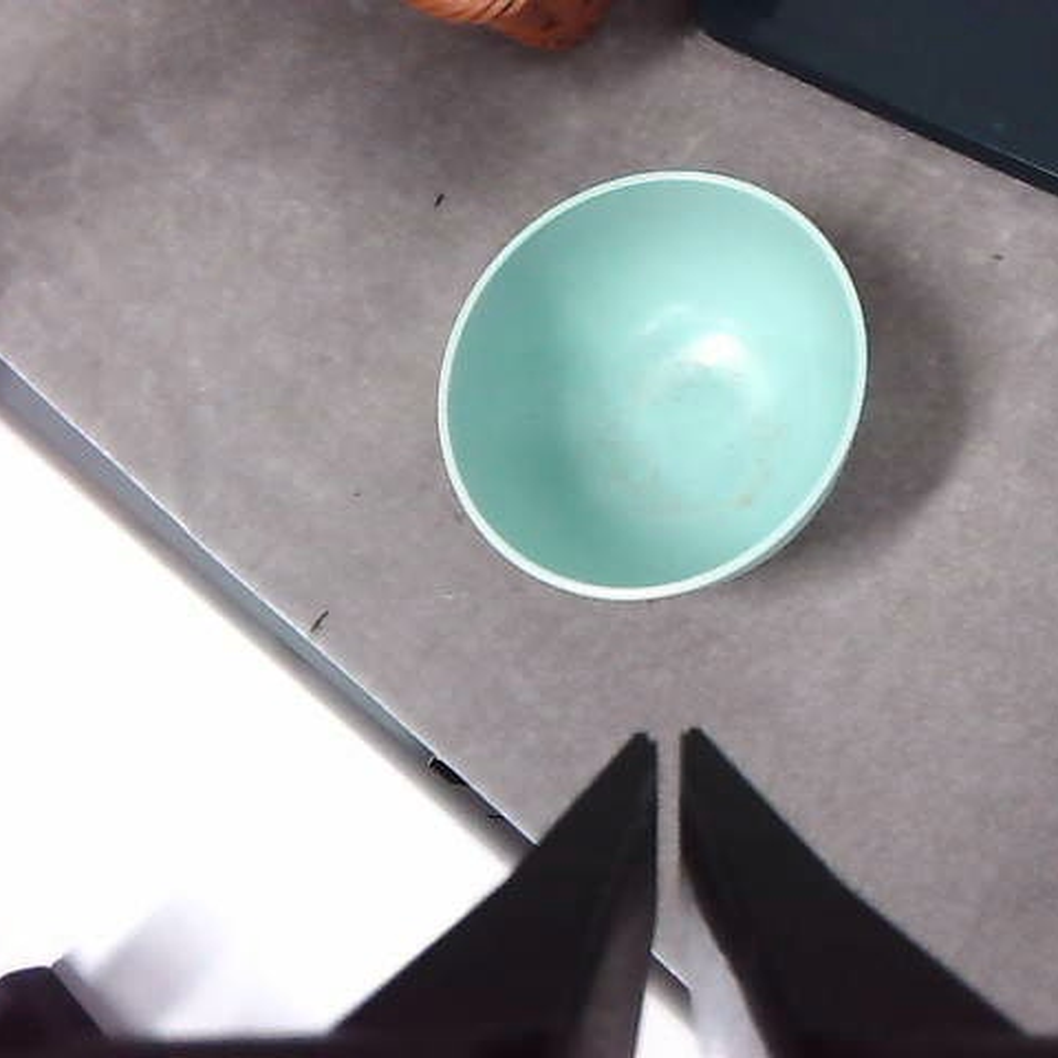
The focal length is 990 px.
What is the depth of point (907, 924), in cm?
26.7
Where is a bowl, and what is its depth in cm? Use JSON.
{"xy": [653, 375], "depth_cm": 31.9}
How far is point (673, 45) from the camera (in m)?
0.351
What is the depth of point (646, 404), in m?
0.320
